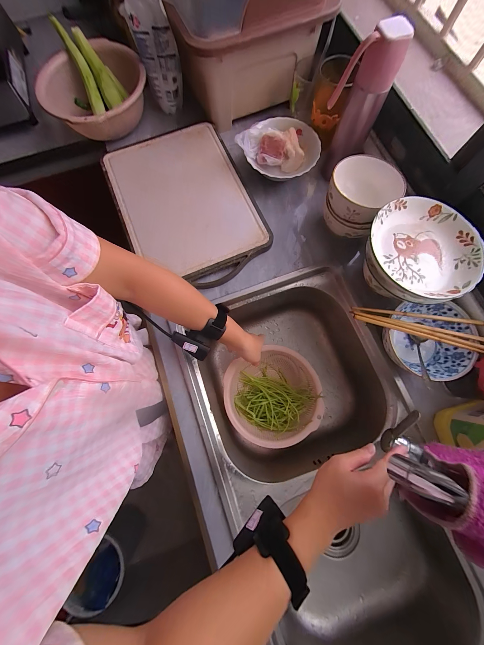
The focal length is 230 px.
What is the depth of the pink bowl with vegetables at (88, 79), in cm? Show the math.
Edge pixels: (39, 71), (142, 114)
Physical size ≈ 27.9 cm
Apparent size = √((142 - 39)² + (114 - 71)²) = 112 px
Depth = focal length · physical size / apparent size = 230 · 27.9 / 112 = 57.3 cm
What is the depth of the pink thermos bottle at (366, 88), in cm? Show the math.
Edge pixels: (400, 15), (325, 179)
Physical size ≈ 36.0 cm
Apparent size = √((400 - 325)² + (179 - 15)²) = 180 px
Depth = focal length · physical size / apparent size = 230 · 36.0 / 180 = 46.0 cm
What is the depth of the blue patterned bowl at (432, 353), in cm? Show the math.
Edge pixels: (382, 334), (479, 334)
Physical size ≈ 18.1 cm
Apparent size = 479 - 382 = 97 px
Depth = focal length · physical size / apparent size = 230 · 18.1 / 97 = 42.9 cm
